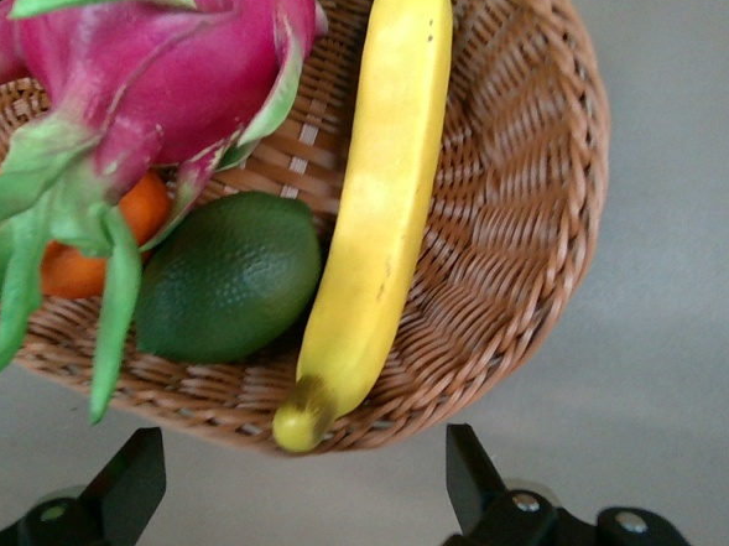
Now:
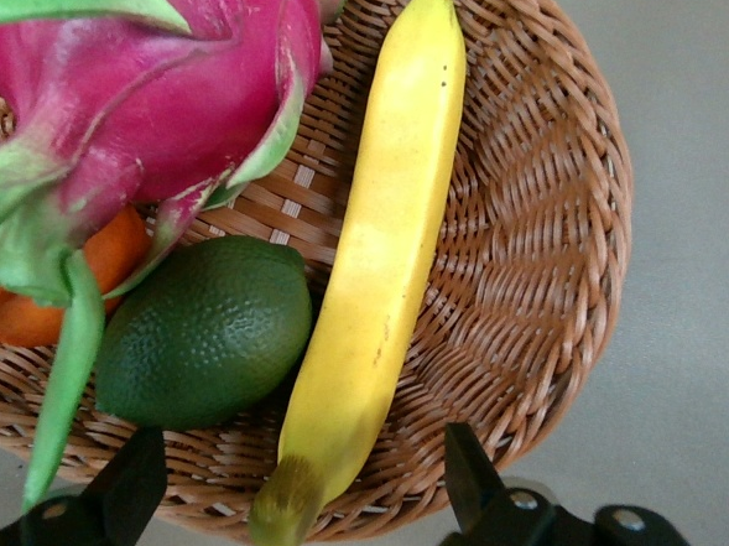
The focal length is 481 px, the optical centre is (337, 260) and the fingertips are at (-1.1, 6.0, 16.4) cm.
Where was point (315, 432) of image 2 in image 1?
[328, 355]
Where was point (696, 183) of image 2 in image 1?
[683, 119]
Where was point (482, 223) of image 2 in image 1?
[476, 169]
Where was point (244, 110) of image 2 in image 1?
[248, 75]
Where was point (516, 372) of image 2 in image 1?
[507, 300]
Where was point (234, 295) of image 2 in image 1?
[250, 242]
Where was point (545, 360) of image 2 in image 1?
[531, 288]
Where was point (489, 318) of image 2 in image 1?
[484, 256]
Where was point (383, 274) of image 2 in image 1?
[383, 218]
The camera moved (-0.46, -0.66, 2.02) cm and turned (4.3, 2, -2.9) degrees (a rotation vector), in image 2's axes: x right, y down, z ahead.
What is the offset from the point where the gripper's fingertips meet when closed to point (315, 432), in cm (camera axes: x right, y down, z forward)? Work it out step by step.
Match in image 1: (328, 355)
Lens distortion: small
Without the rotation = (328, 355) rotated by (-4.3, -2, 2.9) degrees = (305, 392)
Parallax in y = 392 - 432 = -40 px
Pixels from centre = 392 - 260 = 132 px
Depth = (focal length × move down - pixels from centre × move ahead) / parallax = (481 × (-0.66) - 132 × 2.02) / (-40) = (-317.46 - 266.64) / (-40) = -584.1 / (-40) = 14.6 cm
Right of the camera = (x - centre x) × depth / focal length = (315 - 337) × 14.6 / 481 = -0.7 cm
Down from the camera = (y - centre y) × depth / focal length = (432 - 260) × 14.6 / 481 = 5.2 cm
From the fingertips = (right, down, depth) - fingertips = (-0.7, 5.2, 14.6) - (-1.1, 6.0, 16.4) = (0.4, -0.8, -1.8) cm
Would the fingertips close on that exact spot? yes
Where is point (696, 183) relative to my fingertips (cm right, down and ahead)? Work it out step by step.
Match in image 1: (683, 119)
Lens distortion: small
Without the rotation = (683, 119) rotated by (-4.3, -2, 2.9) degrees = (658, 177)
Parallax in x = 658 - 696 = -38 px
Pixels from centre = 658 - 337 = 321 px
Depth = (focal length × move right - pixels from centre × move ahead) / parallax = (481 × (-0.46) - 321 × 2.02) / (-38) = (-221.26 - 648.42) / (-38) = -869.68 / (-38) = 22.9 cm
Right of the camera ≈ 17.3 cm
Down from the camera ≈ -3.7 cm
From the fingertips = (right, down, depth) - fingertips = (17.3, -3.7, 22.9) - (-1.1, 6.0, 16.4) = (18.4, -9.7, 6.5) cm
Would the fingertips close on that exact spot? no
